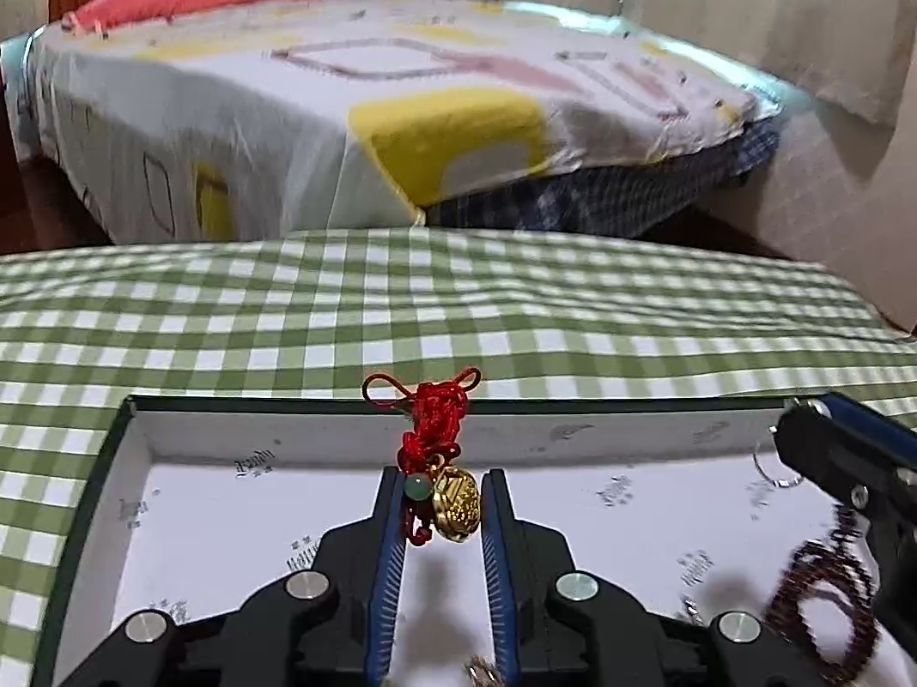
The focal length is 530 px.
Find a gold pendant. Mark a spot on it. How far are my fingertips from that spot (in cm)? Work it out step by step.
Where the fingertips would meet: at (445, 494), depth ≈ 13.1 cm
Gold pendant: at (457, 492), depth ≈ 11.3 cm
Forward = object depth - fingertip depth = 11.3 - 13.1 = -1.8 cm
Right of the fingertips ≈ 0.3 cm
Down from the fingertips ≈ -0.5 cm
Straight-line distance = sqrt(forward^2 + right^2 + down^2) = sqrt((-1.8)^2 + 0.3^2 + (-0.5)^2) = 1.9 cm
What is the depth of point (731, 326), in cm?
32.1
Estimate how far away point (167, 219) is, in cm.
62.8
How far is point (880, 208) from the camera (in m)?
1.110
